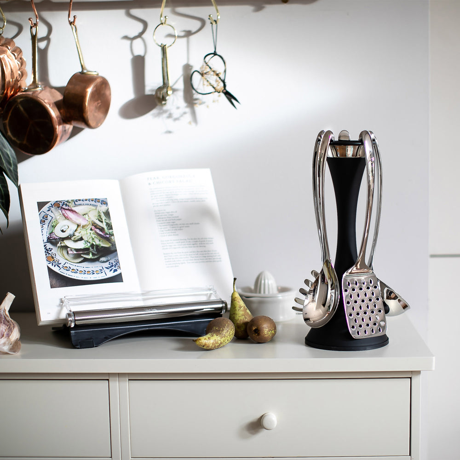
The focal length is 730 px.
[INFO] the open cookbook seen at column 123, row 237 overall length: 0.37 metres.
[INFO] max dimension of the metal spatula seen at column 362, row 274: 0.34 metres.
